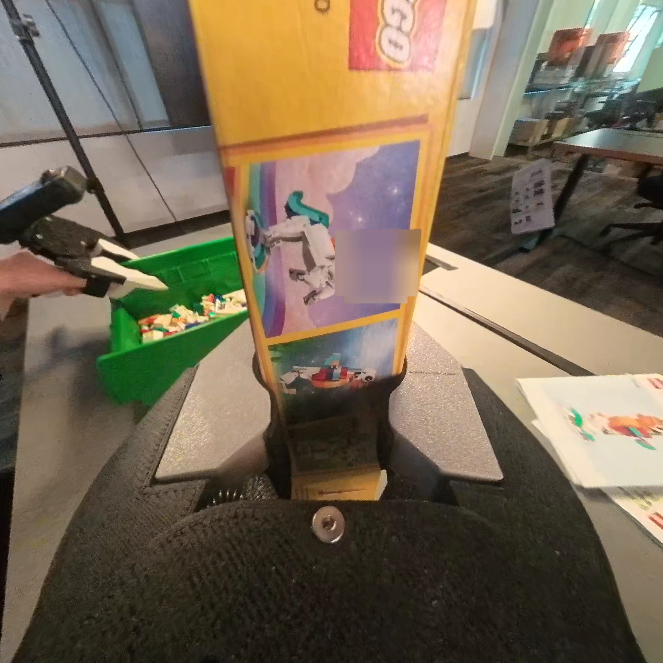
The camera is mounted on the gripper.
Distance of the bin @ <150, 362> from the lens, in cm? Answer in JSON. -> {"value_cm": 30.6}
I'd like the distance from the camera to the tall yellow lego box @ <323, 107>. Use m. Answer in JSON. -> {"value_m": 0.051}
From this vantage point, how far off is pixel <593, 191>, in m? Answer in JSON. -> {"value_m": 3.131}
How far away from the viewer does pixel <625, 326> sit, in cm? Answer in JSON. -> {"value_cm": 42.8}
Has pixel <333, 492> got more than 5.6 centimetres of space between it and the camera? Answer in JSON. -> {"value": true}
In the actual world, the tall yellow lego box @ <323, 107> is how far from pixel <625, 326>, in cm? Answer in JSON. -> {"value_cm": 59.1}
